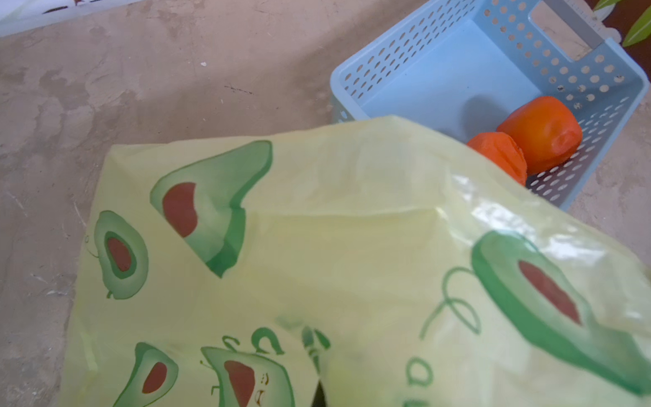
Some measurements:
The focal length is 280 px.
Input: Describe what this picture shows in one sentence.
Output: A pale yellow-green plastic bag printed with avocados is in the foreground, with a light-blue plastic basket holding orange, rounded items behind it.
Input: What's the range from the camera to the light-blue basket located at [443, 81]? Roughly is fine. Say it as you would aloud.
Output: Three hundred forty-eight millimetres.
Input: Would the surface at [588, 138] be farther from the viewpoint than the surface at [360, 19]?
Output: Nope.
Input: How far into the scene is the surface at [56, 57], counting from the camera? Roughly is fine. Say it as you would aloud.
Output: Two hundred ninety-nine millimetres.
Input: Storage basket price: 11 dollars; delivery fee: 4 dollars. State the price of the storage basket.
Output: 11 dollars
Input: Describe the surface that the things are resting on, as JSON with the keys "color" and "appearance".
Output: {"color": "brownish grey", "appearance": "mottled, with small specks and marks"}
